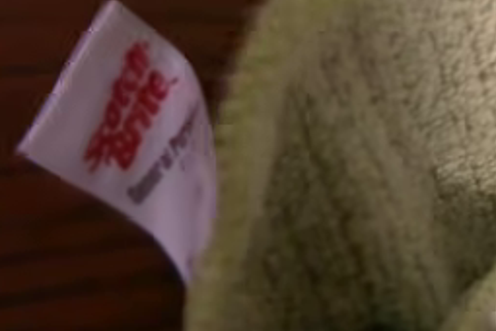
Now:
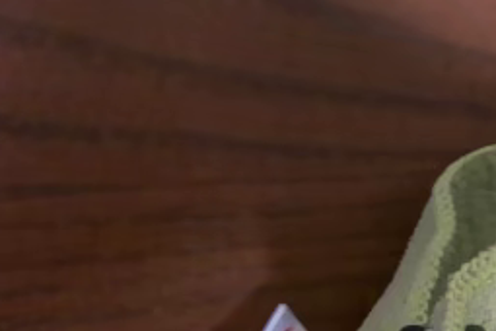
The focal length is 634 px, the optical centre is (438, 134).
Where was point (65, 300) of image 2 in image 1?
out of view
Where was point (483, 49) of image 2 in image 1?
out of view
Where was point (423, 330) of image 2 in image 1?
on the gripper
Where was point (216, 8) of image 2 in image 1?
out of view
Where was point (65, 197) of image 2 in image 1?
out of view
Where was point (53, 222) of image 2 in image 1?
out of view
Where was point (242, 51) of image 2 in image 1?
out of view
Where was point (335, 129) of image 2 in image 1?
out of view
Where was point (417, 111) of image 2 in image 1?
out of view
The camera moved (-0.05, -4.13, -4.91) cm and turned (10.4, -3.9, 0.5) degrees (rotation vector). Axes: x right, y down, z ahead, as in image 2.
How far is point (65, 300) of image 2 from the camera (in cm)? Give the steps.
Same point in image 1: out of view, so can't triangulate
Estimated depth ≈ 12.1 cm
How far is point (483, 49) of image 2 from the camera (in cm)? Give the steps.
Same point in image 1: out of view, so can't triangulate
Estimated depth ≈ 17.3 cm
